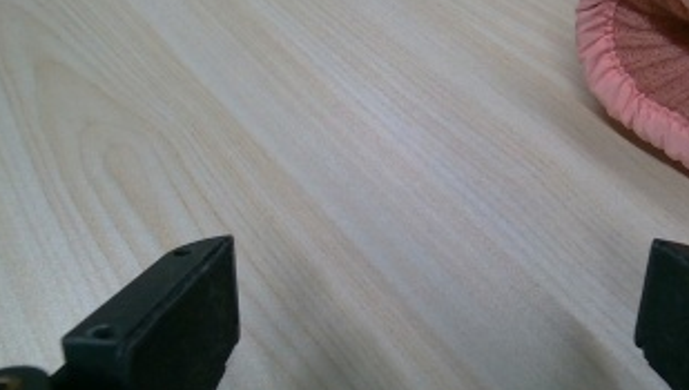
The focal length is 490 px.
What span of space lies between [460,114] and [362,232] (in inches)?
1.89

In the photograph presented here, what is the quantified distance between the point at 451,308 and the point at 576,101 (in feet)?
0.25

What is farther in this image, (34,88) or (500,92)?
(34,88)

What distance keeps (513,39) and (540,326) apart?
0.10 m

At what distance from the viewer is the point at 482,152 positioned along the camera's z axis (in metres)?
0.14

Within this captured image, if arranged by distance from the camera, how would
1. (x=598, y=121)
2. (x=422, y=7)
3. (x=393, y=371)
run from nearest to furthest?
1. (x=393, y=371)
2. (x=598, y=121)
3. (x=422, y=7)

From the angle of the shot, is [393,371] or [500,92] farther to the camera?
[500,92]

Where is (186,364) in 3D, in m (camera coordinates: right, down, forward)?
(-0.023, 0.025, 0.071)

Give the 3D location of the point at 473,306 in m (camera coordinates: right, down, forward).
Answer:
(0.032, 0.028, 0.116)

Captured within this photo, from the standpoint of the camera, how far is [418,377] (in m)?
0.11

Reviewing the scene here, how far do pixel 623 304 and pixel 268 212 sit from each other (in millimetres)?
95

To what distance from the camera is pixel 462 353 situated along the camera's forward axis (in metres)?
0.11

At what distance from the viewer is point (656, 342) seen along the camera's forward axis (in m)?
0.08

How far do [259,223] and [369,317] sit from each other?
0.134 ft

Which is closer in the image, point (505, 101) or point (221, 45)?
point (505, 101)

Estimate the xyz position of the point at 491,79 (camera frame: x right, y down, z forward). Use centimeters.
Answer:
(4.6, -3.6, 15.0)

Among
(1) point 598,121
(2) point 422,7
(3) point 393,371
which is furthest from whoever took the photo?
(2) point 422,7

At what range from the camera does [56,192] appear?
0.497 ft

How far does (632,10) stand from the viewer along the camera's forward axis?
11.8 cm

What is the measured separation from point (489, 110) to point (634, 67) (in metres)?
0.04

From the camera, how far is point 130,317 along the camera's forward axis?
6.3 centimetres

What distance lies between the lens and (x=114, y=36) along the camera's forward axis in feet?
0.60

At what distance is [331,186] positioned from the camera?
140 millimetres
